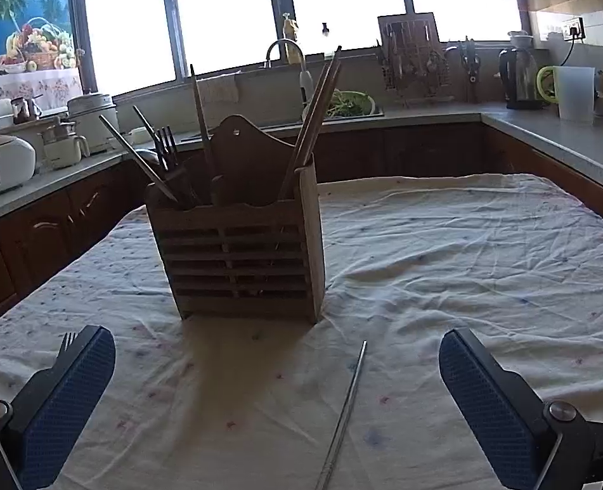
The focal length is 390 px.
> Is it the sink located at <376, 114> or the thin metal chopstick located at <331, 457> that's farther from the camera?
The sink
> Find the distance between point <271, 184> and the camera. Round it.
36 cm
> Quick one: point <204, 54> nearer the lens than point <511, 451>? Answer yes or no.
No
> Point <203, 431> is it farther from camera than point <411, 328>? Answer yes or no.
No
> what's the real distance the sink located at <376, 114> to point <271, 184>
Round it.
110 cm
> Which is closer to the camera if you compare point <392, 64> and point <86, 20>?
Point <392, 64>
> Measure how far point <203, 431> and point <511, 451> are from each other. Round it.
22 cm
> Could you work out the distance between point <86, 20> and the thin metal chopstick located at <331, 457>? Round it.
272 cm
